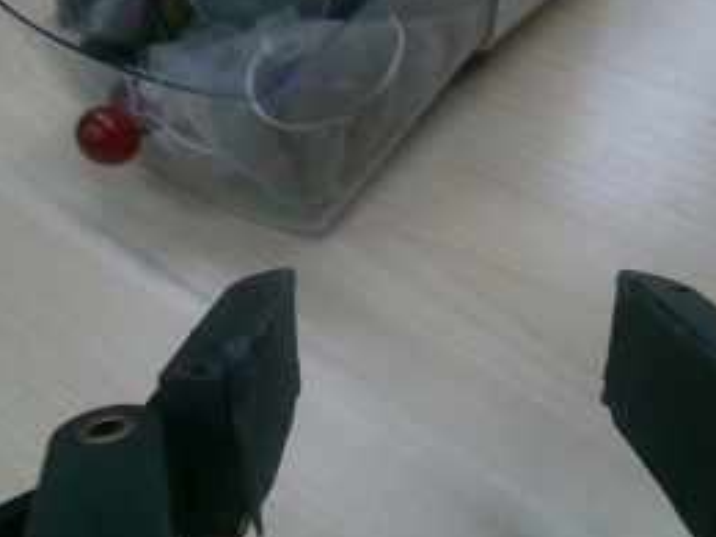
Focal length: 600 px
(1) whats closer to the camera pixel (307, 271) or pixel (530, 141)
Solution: pixel (307, 271)
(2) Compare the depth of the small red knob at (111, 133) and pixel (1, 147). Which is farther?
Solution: pixel (1, 147)
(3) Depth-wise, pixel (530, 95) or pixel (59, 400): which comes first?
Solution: pixel (59, 400)
